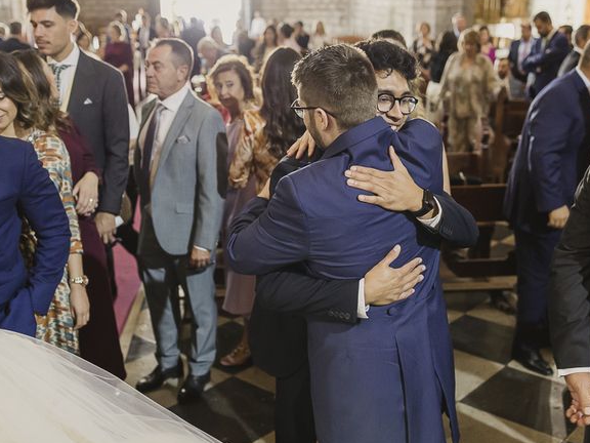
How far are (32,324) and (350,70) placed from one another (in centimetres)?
118

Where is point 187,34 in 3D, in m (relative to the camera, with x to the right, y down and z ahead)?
(-1.91, -3.33, 12.54)

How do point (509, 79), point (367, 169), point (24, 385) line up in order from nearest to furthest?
point (24, 385), point (367, 169), point (509, 79)

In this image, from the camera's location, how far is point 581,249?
1.73 m

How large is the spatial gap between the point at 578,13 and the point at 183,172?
13.4m

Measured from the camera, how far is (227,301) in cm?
337

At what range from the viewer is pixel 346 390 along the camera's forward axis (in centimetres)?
168

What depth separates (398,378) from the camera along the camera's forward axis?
1691 millimetres

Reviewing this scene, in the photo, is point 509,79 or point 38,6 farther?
point 509,79

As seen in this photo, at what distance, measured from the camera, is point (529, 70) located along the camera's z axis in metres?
8.21

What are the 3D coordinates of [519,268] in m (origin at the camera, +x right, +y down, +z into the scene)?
(1.11, 0.23, 3.50)

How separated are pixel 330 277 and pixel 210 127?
59.8 inches

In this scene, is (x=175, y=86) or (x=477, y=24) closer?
(x=175, y=86)

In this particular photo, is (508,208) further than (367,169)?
Yes

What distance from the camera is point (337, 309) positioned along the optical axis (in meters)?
1.64

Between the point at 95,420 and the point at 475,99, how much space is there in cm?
617

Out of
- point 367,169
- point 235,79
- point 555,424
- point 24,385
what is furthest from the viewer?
point 235,79

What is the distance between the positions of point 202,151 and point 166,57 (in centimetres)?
44

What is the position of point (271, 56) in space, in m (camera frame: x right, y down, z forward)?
(-0.09, -0.68, 2.90)

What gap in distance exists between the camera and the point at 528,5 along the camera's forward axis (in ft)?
51.6

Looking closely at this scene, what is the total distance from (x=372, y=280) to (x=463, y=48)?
569 cm

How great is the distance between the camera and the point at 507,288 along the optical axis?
4086 millimetres

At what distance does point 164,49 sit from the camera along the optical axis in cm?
307
